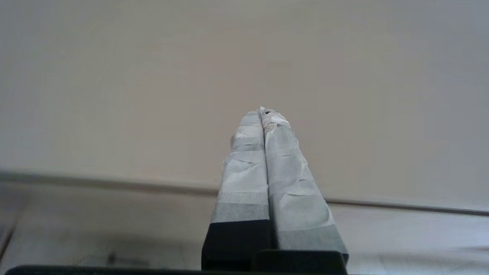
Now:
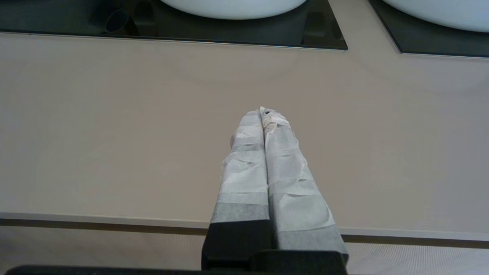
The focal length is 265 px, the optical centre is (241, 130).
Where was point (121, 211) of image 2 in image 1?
[120, 171]
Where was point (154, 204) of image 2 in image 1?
[155, 164]
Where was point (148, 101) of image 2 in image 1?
[145, 46]
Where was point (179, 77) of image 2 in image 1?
[180, 17]
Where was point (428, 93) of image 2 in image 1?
[476, 41]
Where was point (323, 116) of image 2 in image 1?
[347, 68]
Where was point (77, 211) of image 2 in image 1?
[73, 171]
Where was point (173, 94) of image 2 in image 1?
[174, 37]
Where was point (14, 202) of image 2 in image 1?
[7, 159]
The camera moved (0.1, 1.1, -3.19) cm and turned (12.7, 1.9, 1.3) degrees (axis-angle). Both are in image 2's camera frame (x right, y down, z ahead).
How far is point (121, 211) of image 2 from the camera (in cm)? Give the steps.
In image 1: (120, 171)
Lens distortion: small
Without the rotation = (120, 171) rotated by (-12.7, -1.9, -1.3) degrees = (103, 239)
Shift in y = 239 - 211 = 28 px
Pixels from centre = 239 - 130 = 109 px
Depth = (focal length · move down - pixels from centre · move ahead) / shift = (265 · 1.1 - 109 · (-3.19)) / 28 = (291.5 - (-347.71)) / 28 = 639.21 / 28 = 22.8 cm
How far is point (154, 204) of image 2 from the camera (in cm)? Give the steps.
In image 1: (155, 164)
Lens distortion: small
Without the rotation = (155, 164) rotated by (-12.7, -1.9, -1.3) degrees = (141, 230)
Shift in y = 230 - 204 = 26 px
Pixels from centre = 230 - 130 = 100 px
Depth = (focal length · move down - pixels from centre · move ahead) / shift = (265 · 1.1 - 100 · (-3.19)) / 26 = (291.5 - (-319)) / 26 = 610.5 / 26 = 23.5 cm
